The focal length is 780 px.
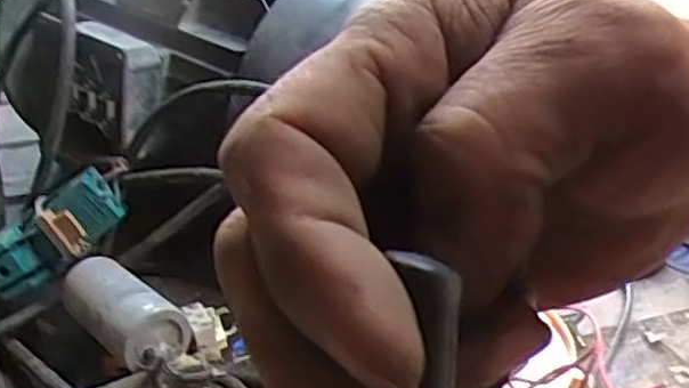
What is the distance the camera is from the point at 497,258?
0.139 metres

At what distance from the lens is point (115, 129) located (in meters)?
0.687

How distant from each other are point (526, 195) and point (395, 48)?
36mm

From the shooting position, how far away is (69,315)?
577 mm

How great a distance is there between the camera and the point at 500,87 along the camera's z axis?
0.134 meters

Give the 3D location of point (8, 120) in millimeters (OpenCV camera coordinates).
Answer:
(-404, -88, 935)

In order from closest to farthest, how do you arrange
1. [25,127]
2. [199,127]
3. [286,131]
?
[286,131]
[199,127]
[25,127]

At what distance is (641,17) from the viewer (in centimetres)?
13.3

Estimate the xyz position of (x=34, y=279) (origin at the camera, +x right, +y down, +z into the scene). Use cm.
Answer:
(-23.8, 6.5, 59.6)

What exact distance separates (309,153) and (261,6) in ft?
1.757

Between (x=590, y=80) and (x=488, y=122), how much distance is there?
0.74 inches

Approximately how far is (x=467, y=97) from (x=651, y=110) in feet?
0.105

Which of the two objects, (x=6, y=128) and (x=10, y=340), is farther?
(x=6, y=128)

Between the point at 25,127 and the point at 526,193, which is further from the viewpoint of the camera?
the point at 25,127

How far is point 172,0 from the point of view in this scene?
690 millimetres

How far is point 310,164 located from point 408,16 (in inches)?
1.49

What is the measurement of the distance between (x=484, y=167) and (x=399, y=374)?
0.129 ft

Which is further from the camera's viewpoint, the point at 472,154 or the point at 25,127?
the point at 25,127

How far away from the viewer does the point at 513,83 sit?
133 millimetres

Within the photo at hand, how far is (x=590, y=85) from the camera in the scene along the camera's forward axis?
13.2 cm

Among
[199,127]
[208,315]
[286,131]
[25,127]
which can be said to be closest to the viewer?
[286,131]

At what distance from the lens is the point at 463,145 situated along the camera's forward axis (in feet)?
0.433

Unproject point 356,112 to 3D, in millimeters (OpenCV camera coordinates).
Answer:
(2, -14, 138)
